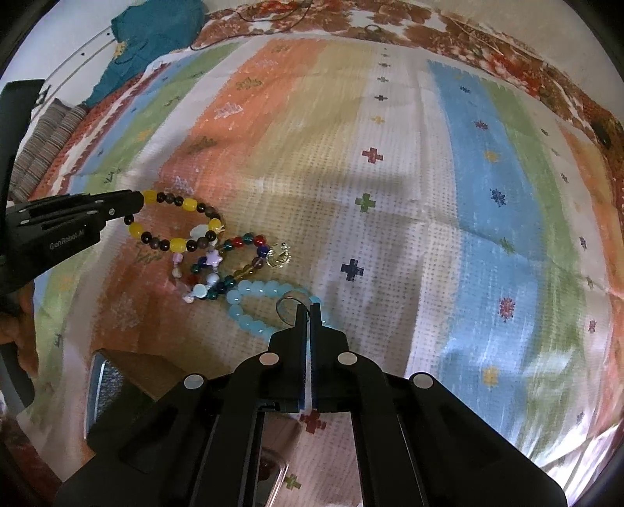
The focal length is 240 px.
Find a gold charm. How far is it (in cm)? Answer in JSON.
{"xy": [278, 256], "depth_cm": 18.4}
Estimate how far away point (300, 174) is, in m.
0.207
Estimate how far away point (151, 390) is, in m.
0.100
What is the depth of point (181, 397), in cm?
5.6
